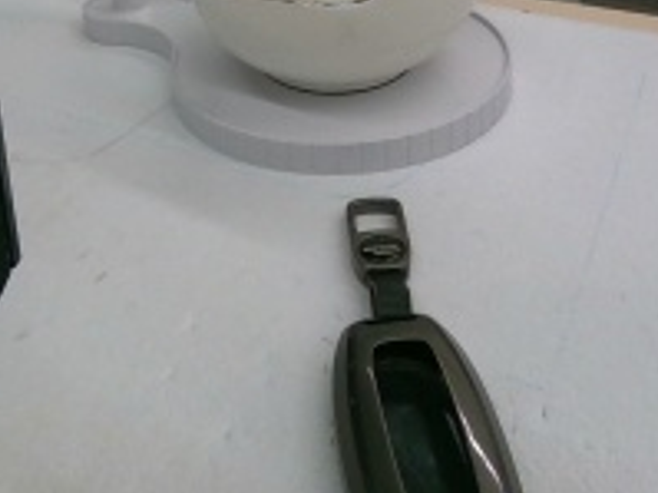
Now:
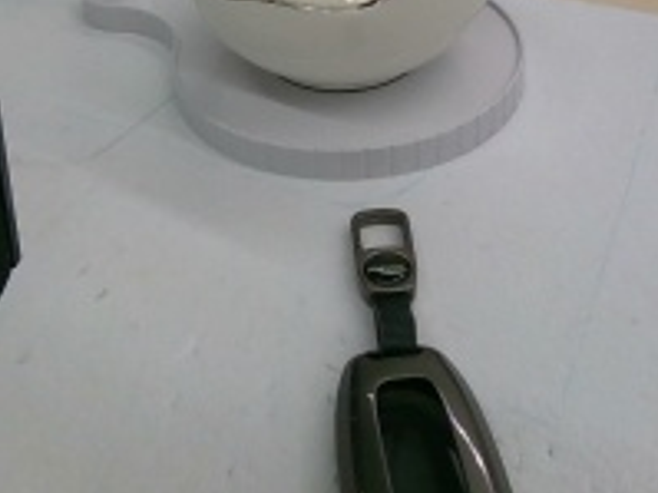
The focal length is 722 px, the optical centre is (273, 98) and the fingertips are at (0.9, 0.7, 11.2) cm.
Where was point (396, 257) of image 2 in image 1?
[390, 238]
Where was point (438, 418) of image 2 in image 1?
[434, 381]
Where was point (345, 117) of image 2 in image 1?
[340, 115]
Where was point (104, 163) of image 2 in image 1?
[102, 161]
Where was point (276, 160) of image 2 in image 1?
[273, 155]
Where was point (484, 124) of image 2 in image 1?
[474, 122]
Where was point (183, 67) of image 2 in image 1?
[182, 74]
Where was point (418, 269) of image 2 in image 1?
[412, 251]
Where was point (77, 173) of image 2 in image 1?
[76, 170]
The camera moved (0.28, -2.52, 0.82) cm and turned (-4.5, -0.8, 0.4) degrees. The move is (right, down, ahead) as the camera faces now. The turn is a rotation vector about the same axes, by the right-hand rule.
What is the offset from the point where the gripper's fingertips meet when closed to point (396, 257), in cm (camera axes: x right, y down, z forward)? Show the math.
Match in image 1: (390, 238)
Lens distortion: small
With the camera's turn undone = (390, 238) rotated by (4.5, 0.8, -0.4) degrees = (400, 179)
Parallax in y = 179 - 257 = -78 px
Pixels from centre = 179 - 98 = 81 px
Depth = (focal length * move down - pixels from centre * move ahead) / parallax = (722 * (-2.52) - 81 * 0.82) / (-78) = (-1819.44 - 66.42) / (-78) = -1885.86 / (-78) = 24.2 cm
Right of the camera = (x - centre x) * depth / focal length = (396 - 273) * 24.2 / 722 = 4.1 cm
Down from the camera = (y - centre y) * depth / focal length = (257 - 98) * 24.2 / 722 = 5.3 cm
Offset = (right, down, depth) - fingertips = (4.1, 5.3, 24.2) - (0.9, 0.7, 11.2) = (3.2, 4.6, 13.0) cm
Between the fingers? no
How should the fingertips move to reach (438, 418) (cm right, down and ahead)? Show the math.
Match in image 1: (434, 381)
Lens distortion: small
With the camera's turn undone = (434, 381) rotated by (4.5, 0.8, -0.4) degrees = (442, 317)
Parallax in y = 317 - 418 = -101 px
Pixels from centre = 317 - 98 = 219 px
Depth = (focal length * move down - pixels from centre * move ahead) / parallax = (722 * (-2.52) - 219 * 0.82) / (-101) = (-1819.44 - 179.58) / (-101) = -1999.02 / (-101) = 19.8 cm
Right of the camera = (x - centre x) * depth / focal length = (438 - 273) * 19.8 / 722 = 4.5 cm
Down from the camera = (y - centre y) * depth / focal length = (418 - 98) * 19.8 / 722 = 8.8 cm
Offset = (right, down, depth) - fingertips = (4.5, 8.8, 19.8) - (0.9, 0.7, 11.2) = (3.6, 8.1, 8.6) cm
Between the fingers? no
